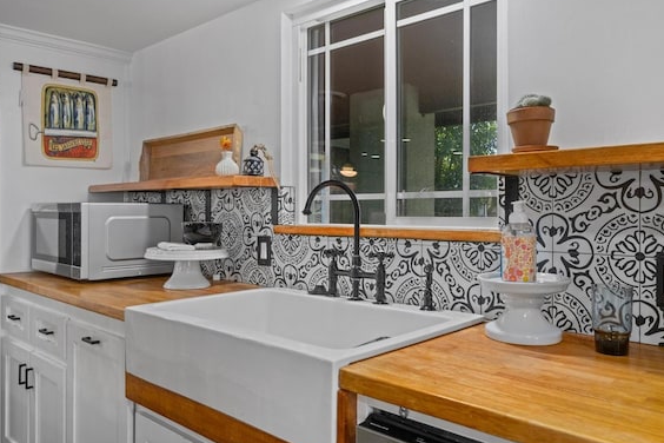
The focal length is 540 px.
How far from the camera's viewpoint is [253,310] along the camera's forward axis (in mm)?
2123

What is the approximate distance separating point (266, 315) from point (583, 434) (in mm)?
1489

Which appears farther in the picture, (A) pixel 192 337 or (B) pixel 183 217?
(B) pixel 183 217

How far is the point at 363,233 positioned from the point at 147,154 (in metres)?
1.66

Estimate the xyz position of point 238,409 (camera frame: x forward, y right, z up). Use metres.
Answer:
(1.32, -0.23, -0.46)

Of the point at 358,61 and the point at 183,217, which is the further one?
the point at 183,217

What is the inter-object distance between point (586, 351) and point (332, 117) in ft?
4.45

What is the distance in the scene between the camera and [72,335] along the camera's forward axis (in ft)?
6.84

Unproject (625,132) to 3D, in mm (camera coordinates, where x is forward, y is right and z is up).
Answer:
(1362, 752, 228)

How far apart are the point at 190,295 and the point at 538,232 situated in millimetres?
1300

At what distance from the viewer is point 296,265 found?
220cm

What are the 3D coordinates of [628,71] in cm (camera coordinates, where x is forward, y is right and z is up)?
(135, 75, 38)

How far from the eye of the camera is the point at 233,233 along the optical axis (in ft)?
8.20

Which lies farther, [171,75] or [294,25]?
[171,75]

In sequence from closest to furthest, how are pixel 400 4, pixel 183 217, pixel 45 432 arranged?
pixel 400 4 → pixel 45 432 → pixel 183 217

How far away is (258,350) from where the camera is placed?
4.17ft

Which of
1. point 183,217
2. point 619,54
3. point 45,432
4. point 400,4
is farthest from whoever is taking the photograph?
point 183,217

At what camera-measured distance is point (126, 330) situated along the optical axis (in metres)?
1.74

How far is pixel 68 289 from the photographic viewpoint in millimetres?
2285

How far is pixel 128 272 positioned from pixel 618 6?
2212mm

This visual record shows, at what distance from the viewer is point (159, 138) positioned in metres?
2.94

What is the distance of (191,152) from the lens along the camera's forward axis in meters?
2.74

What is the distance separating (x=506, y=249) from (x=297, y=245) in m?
1.00
